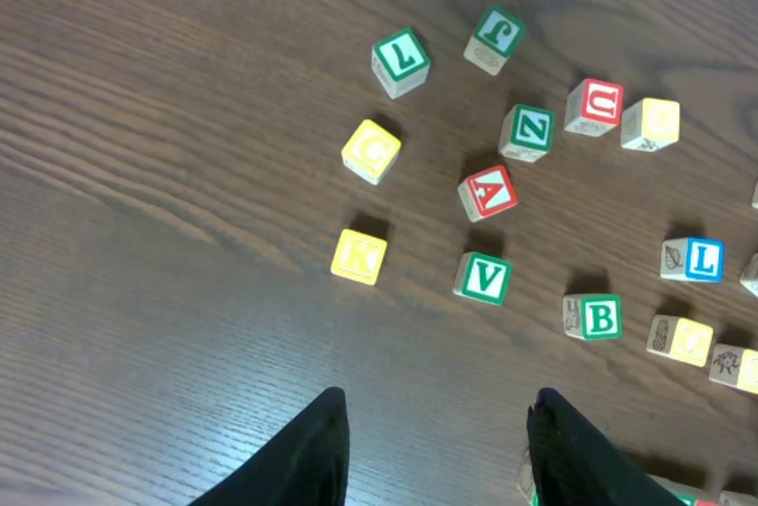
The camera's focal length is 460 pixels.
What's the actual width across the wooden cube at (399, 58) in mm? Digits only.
38
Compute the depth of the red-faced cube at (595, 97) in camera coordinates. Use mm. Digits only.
328
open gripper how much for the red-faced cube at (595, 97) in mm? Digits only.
40
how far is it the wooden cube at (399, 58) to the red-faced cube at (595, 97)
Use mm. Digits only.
143
